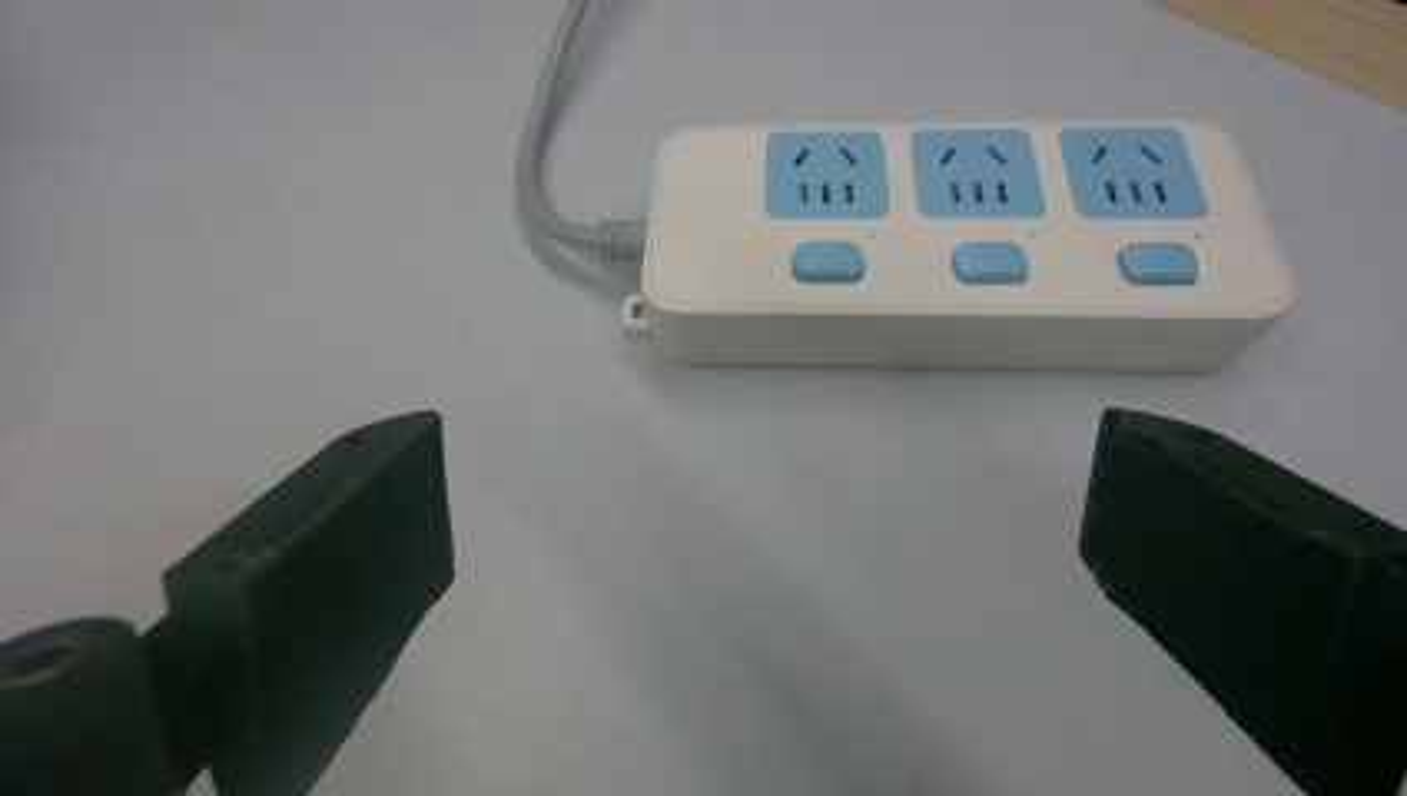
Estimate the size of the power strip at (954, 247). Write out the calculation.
Actual size ≈ 16.3 cm
Opposite edges: (648, 247), (1275, 247)
Apparent size = 1275 - 648 = 627 px
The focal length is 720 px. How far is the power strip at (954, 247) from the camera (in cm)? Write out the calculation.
Depth = focal length · actual size / apparent size = 720 · 16.3 / 627 = 18.7 cm
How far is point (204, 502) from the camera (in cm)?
20.4
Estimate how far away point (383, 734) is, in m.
0.170
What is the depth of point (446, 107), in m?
0.279
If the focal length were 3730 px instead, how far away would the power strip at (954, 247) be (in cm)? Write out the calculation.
Depth = focal length · actual size / apparent size = 3730 · 16.3 / 627 = 97.0 cm
